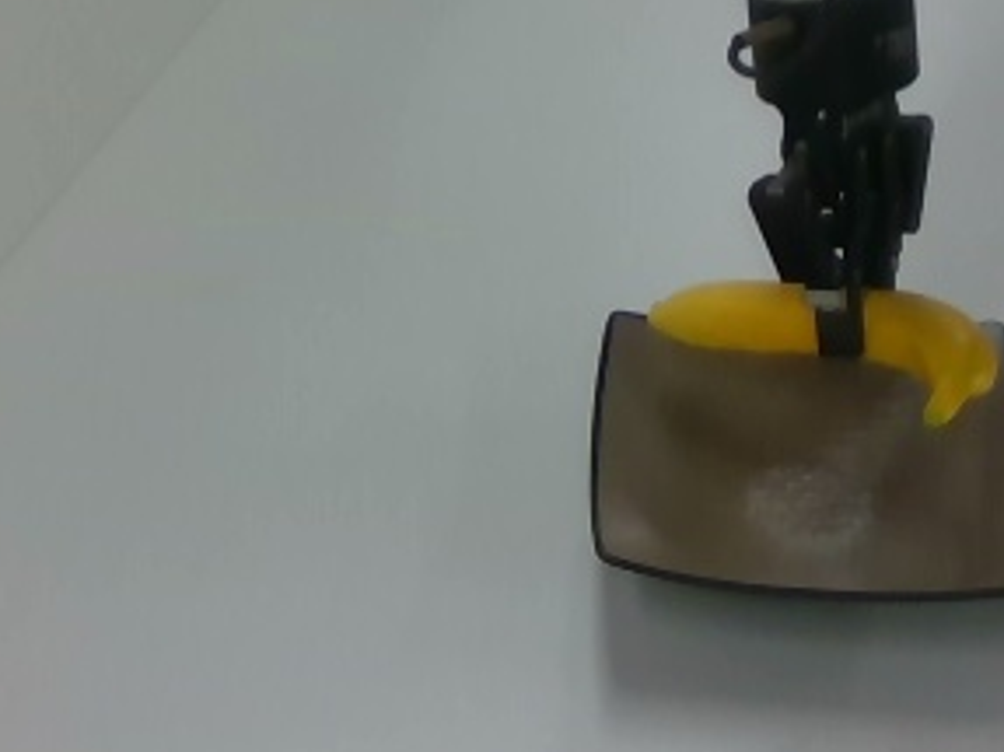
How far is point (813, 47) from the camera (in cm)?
97.0
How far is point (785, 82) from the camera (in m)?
0.984
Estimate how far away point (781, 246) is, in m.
0.995
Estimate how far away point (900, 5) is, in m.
0.969
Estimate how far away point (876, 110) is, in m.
1.015
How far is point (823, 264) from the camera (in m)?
0.989
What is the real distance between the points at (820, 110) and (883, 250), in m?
0.099
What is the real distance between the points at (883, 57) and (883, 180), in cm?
7.4
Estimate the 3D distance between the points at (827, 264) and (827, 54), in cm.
9.7
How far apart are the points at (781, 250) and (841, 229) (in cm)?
3.2
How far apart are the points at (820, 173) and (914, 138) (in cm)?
8.9
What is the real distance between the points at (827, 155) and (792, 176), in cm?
2.2
